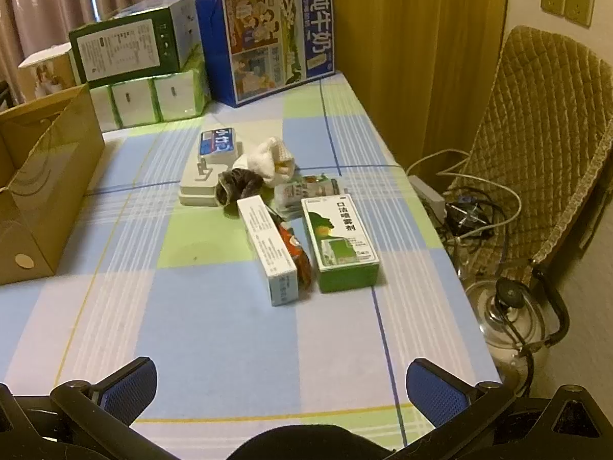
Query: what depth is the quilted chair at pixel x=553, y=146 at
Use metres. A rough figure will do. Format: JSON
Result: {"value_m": 0.60}
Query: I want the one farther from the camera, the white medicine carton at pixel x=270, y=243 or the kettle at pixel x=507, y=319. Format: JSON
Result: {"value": "kettle"}
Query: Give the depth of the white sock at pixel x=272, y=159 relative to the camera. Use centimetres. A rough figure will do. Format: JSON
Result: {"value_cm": 47}
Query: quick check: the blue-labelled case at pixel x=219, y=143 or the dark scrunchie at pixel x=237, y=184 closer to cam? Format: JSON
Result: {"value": "dark scrunchie"}
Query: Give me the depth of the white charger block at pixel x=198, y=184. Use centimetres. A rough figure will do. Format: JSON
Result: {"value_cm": 46}
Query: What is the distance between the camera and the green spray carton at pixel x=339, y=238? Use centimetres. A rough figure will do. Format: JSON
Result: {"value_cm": 37}
